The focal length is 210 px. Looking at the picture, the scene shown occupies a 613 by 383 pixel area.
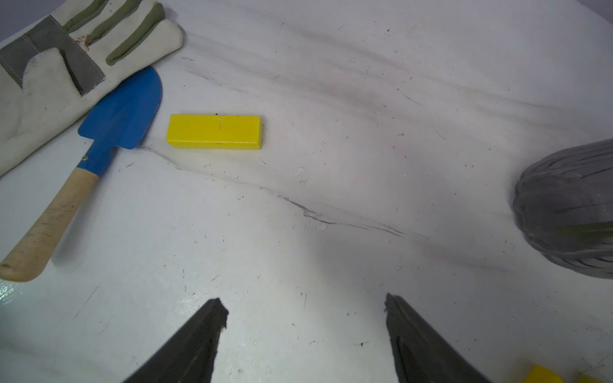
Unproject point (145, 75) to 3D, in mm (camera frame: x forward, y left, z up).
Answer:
(241, 177, 119)

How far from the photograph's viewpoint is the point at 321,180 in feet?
0.716

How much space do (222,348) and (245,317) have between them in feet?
0.089

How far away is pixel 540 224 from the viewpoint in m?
0.194

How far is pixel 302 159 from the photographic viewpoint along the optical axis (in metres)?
0.224

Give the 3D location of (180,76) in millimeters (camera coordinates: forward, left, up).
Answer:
(244, 140, 119)

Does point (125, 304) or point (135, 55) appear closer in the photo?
point (125, 304)

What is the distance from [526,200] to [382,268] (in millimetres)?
148

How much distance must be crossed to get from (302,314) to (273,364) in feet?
0.136

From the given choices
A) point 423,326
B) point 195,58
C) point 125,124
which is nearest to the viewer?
point 423,326

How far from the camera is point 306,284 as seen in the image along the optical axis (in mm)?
191

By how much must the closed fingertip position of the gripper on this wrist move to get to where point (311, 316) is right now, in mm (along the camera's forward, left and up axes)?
(89, -7, -52)

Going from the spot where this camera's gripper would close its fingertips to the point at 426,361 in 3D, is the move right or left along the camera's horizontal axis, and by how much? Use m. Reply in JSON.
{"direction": "right", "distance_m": 0.038}

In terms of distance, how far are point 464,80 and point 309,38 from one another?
7.53 inches

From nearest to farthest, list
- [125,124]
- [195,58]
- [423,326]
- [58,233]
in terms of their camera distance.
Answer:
[423,326], [58,233], [125,124], [195,58]

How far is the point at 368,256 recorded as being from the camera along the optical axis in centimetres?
20.0

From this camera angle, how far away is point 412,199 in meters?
0.217

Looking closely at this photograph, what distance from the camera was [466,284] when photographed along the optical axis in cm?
19.7

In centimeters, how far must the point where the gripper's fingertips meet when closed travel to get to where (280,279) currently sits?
10.2

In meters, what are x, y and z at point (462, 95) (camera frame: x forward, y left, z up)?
(0.249, -0.185, 0.101)

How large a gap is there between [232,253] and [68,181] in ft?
0.522

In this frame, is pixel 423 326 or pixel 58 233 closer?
pixel 423 326

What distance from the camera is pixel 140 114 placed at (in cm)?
22.7

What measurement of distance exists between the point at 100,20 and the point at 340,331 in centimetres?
41.0

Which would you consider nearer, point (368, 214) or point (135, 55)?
point (368, 214)

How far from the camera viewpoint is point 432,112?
0.797 ft

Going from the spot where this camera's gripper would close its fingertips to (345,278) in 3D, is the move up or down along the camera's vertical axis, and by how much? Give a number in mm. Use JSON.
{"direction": "down", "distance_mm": 25}
